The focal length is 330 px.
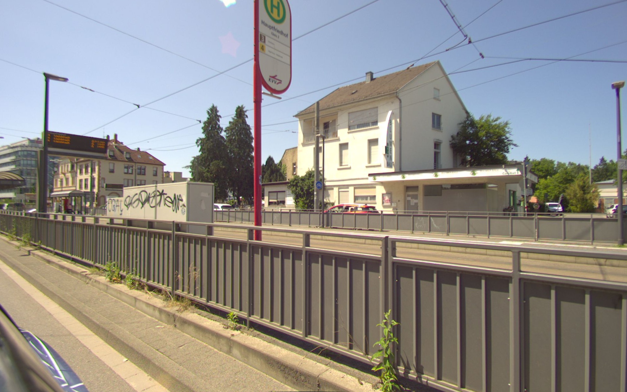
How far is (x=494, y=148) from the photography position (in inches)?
1174

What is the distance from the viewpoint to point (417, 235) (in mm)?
13045

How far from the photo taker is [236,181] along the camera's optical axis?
49726 millimetres

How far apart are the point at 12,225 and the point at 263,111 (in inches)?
478

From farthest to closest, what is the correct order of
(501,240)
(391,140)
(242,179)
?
(242,179) → (391,140) → (501,240)

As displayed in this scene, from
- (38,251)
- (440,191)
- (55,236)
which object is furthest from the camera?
(440,191)

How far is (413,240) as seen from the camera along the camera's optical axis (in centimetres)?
1073

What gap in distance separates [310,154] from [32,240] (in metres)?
24.6

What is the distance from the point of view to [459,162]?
3134 cm

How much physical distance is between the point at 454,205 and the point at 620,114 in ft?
45.8

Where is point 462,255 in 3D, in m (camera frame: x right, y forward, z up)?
(4.45, 9.45, -1.70)

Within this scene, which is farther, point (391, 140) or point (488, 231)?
point (391, 140)

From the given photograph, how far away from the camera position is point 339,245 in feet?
38.9

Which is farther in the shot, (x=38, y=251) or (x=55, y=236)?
(x=38, y=251)

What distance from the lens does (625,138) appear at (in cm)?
936

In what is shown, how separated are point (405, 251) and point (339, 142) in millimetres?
20265

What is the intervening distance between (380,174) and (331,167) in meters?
6.69

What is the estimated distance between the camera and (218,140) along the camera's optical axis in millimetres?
49034

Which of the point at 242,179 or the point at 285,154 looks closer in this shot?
the point at 242,179

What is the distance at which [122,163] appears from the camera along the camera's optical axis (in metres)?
74.9

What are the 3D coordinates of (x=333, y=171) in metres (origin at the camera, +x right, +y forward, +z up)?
(2.29, 29.89, 2.13)

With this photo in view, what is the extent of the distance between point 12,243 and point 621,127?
733 inches

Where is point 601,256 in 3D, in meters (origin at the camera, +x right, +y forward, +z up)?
(7.00, 7.78, -1.44)
